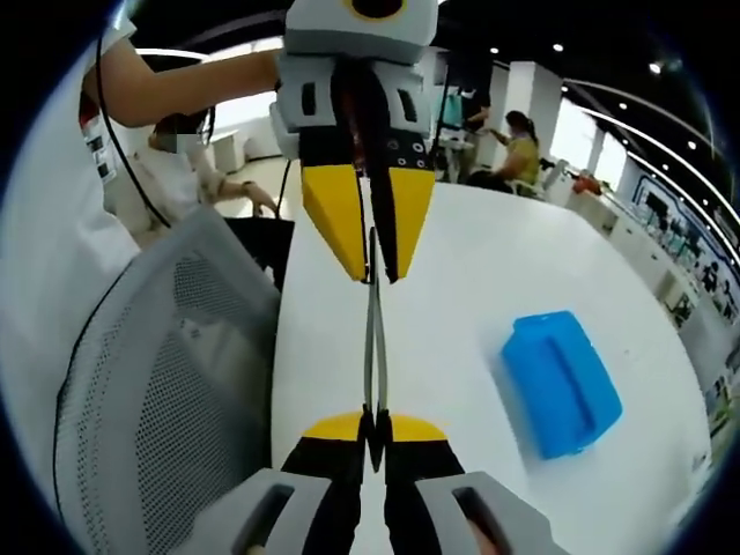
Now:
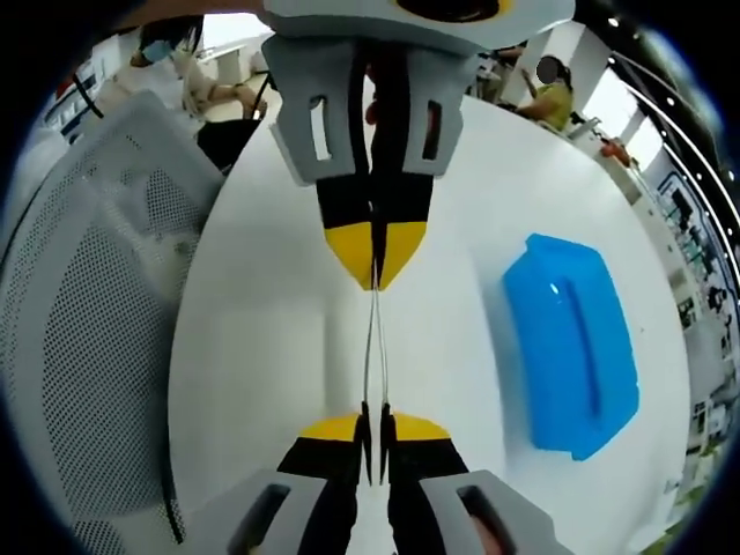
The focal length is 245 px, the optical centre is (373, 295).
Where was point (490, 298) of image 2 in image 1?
[493, 364]
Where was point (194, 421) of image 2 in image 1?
hidden
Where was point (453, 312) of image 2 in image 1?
[471, 381]
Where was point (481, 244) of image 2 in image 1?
[482, 329]
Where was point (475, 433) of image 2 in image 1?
[499, 454]
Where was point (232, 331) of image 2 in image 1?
[323, 415]
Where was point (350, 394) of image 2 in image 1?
hidden
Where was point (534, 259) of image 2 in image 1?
[521, 336]
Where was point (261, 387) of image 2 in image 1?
hidden
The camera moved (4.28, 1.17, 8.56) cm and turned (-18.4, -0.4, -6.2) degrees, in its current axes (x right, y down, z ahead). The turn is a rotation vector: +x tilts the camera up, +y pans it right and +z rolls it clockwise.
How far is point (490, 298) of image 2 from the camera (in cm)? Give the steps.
In image 1: (493, 364)
Lens distortion: too large to triangulate
Depth by eye ≈ 18.4 cm
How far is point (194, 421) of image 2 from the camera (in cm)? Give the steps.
In image 1: hidden, so can't triangulate
Depth by eye ≈ 11.5 cm
